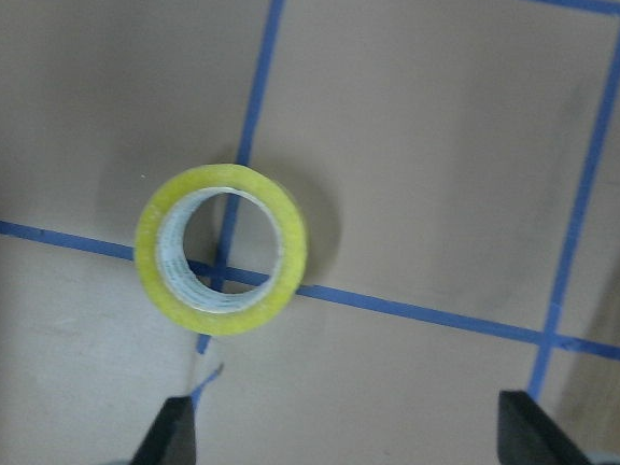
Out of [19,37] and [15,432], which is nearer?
[19,37]

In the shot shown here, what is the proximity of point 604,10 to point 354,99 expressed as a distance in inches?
7.10

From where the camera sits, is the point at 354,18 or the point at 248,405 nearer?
the point at 354,18

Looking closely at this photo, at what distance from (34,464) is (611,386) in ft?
1.437

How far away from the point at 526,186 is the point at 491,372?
0.447 ft

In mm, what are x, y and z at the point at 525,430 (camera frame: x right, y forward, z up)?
(55, 129, -51)

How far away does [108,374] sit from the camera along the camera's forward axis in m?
0.378

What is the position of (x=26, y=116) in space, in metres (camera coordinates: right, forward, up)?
(-0.209, 0.365, 0.086)

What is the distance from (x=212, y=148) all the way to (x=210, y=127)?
0.015m

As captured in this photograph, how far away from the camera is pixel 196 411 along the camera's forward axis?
0.377m

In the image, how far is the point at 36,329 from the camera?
1.241 feet

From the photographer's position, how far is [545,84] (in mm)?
346

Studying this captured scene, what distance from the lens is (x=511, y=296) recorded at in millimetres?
359

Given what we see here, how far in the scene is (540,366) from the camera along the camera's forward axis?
0.363 metres

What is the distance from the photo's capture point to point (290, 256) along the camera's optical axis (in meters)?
0.315

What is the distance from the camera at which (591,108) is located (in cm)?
34.6

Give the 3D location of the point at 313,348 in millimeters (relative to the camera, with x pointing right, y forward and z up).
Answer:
(3, 369, -85)

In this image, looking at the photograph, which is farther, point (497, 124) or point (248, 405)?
point (248, 405)

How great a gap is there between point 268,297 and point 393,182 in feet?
0.399

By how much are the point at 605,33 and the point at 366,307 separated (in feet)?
0.824

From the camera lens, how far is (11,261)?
37.5 cm
